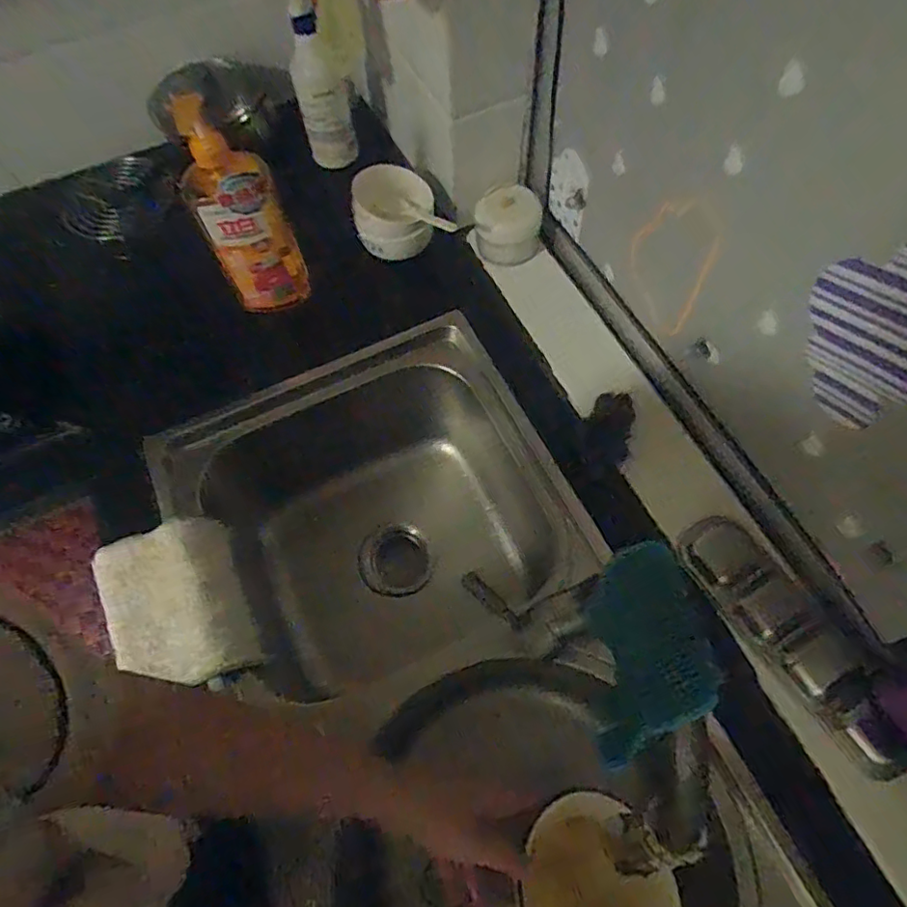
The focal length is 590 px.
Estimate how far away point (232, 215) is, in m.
0.647
